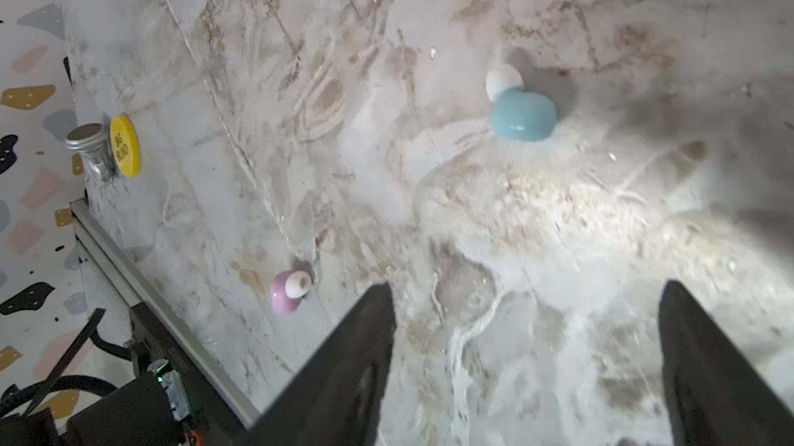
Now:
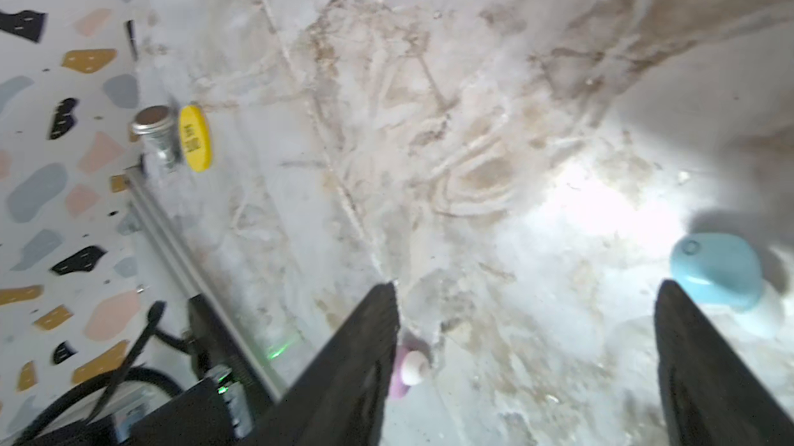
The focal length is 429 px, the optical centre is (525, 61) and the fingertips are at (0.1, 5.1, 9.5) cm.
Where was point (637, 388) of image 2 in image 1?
[434, 232]
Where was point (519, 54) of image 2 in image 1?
out of view
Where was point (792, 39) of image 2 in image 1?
out of view
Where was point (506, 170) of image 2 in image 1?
[338, 87]
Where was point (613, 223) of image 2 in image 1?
[402, 104]
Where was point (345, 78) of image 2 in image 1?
[230, 50]
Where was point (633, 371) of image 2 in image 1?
[429, 218]
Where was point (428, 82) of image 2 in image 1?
[283, 34]
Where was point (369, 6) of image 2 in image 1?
out of view
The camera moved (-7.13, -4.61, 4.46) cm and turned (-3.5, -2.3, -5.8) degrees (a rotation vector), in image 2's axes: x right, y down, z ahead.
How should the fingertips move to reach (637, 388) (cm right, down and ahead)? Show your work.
Same point in image 1: (434, 232)
Lens distortion: small
Corrected for the turn = (434, 232) rotated by (3.5, 2.3, 5.8) degrees = (439, 192)
Shift in x = 439 - 637 = -198 px
Pixels from centre = 439 - 525 = -86 px
Depth = (focal length * move right - pixels from centre * move ahead) / shift = (429 * (-7.13) - (-86) * 4.46) / (-198) = (-3058.77 - (-383.56)) / (-198) = -2675.21 / (-198) = 13.5 cm
Right of the camera ~ 3.5 cm
Down from the camera ~ 9.6 cm
From the fingertips = (right, down, depth) - fingertips = (3.5, 9.6, 13.5) - (0.1, 5.1, 9.5) = (3.4, 4.5, 4.0) cm
Between the fingers? no
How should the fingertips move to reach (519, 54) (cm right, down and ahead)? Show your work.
Same point in image 1: out of view, so can't triangulate
Estimated depth ~ 14.7 cm
Right of the camera = (x - centre x) * depth / focal length = (519 - 525) * 14.7 / 429 = -0.2 cm
Down from the camera = (y - centre y) * depth / focal length = (54 - 61) * 14.7 / 429 = -0.2 cm
From the fingertips = (right, down, depth) - fingertips = (-0.2, -0.2, 14.7) - (0.1, 5.1, 9.5) = (-0.3, -5.3, 5.2) cm
Between the fingers? no
